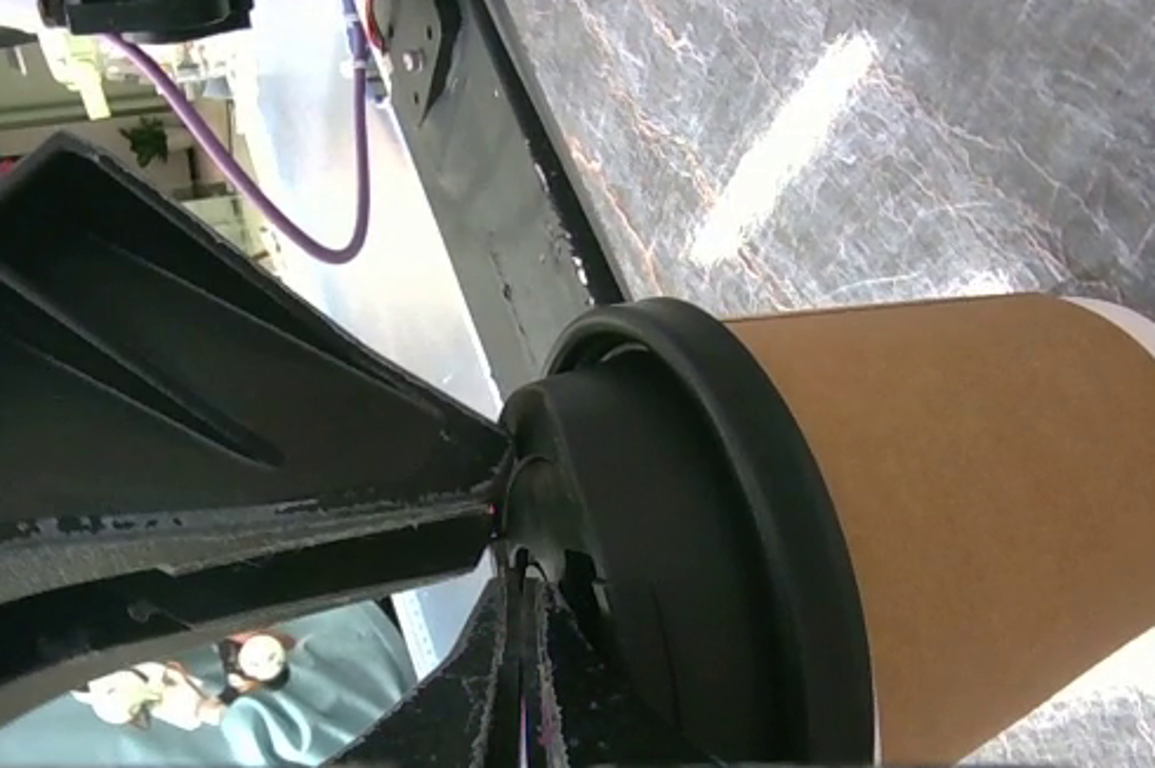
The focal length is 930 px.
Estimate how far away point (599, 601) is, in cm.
10.8
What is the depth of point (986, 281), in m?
0.182
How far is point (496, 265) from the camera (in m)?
0.410
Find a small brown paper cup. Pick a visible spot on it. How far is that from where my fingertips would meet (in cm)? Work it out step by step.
Where the fingertips would meet: pixel (528, 604), depth ~ 14.9 cm
Small brown paper cup: pixel (1028, 455), depth ~ 12.3 cm
Forward = object depth - fingertip depth = 12.3 - 14.9 = -2.6 cm
Right of the fingertips ~ 6.8 cm
Down from the fingertips ~ -2.3 cm
Distance = sqrt(forward**2 + right**2 + down**2) = sqrt((-2.6)**2 + 6.8**2 + (-2.3)**2) = 7.6 cm
